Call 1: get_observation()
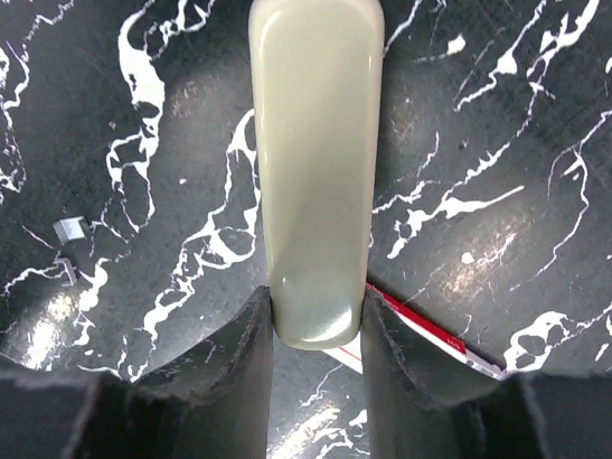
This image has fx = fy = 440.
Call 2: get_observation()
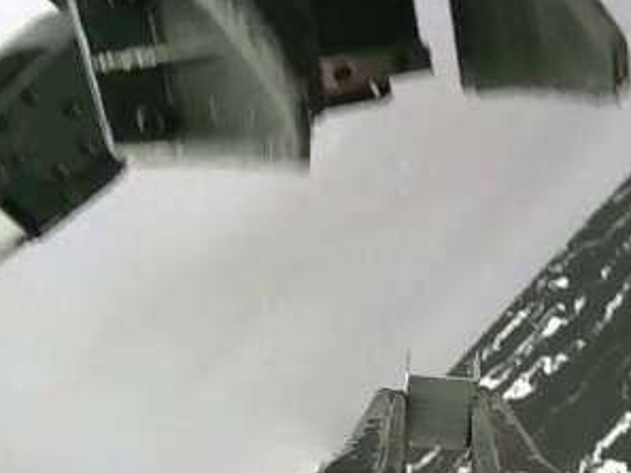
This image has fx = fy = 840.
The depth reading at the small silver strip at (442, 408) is 14.3 centimetres.
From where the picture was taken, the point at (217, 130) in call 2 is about 19.0 centimetres away.
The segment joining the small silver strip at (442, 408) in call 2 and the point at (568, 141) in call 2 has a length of 66.3 centimetres.
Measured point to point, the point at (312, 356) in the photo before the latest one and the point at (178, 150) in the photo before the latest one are 12.1 centimetres apart.
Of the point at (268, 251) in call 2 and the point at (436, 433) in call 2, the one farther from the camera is the point at (268, 251) in call 2.
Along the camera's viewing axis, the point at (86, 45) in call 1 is 17.4 centimetres out.
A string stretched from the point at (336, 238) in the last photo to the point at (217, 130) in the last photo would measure 56.8 centimetres.
